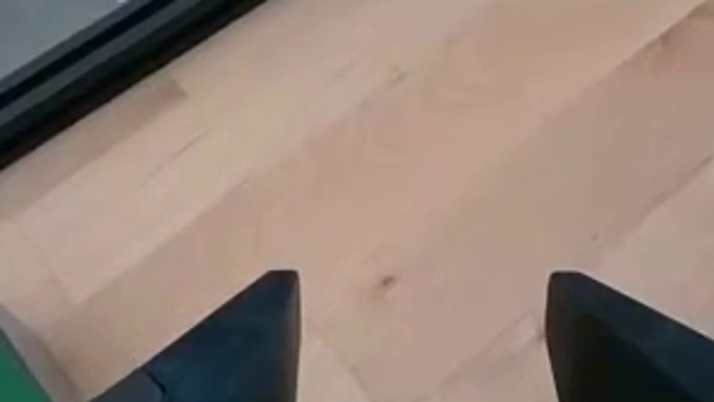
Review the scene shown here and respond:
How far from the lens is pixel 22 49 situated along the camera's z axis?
4.763 ft

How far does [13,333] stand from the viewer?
220 millimetres

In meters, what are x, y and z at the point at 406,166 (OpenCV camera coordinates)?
(0.017, -0.012, 0.270)

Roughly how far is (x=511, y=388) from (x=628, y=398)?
0.511 ft

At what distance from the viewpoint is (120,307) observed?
0.841 feet

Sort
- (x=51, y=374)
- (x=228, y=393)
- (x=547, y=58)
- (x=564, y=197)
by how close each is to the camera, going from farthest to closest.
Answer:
1. (x=547, y=58)
2. (x=564, y=197)
3. (x=51, y=374)
4. (x=228, y=393)

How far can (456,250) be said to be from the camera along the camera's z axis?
25.4 cm

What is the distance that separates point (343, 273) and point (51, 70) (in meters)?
0.13

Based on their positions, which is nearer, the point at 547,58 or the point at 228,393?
the point at 228,393

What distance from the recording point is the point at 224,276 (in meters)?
0.26

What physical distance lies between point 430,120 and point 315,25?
0.209 ft

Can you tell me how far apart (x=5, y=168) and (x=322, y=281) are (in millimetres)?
129

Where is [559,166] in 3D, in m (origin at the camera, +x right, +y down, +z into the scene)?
(0.069, -0.012, 0.264)

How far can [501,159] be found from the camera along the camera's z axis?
0.27 meters

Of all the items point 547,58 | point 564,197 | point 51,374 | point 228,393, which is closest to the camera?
point 228,393

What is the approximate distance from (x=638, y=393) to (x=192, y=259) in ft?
0.66

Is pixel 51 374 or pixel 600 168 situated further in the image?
pixel 600 168

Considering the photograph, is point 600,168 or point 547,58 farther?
point 547,58

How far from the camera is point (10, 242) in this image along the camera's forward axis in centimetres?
27.2

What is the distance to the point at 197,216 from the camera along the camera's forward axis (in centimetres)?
26.9

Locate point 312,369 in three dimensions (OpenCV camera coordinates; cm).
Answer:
(-1.4, 5.2, 24.0)

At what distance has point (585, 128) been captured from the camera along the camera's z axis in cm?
27.0

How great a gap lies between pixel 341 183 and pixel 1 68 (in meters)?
1.36
